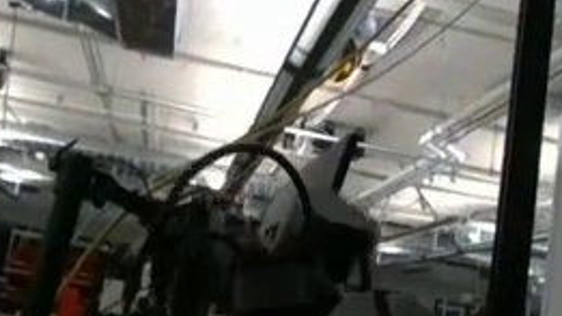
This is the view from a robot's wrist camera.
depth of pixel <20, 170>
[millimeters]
It's roughly 4980 mm from the lens.
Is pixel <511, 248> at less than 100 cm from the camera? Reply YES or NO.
YES
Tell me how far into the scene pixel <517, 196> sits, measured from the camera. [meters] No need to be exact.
Roughly 0.86 m from the viewpoint.
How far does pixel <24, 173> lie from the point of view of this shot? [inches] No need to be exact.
The camera is 196 in from pixel <24, 173>.
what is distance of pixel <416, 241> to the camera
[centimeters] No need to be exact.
Depth: 480 cm.
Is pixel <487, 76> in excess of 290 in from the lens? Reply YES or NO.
NO
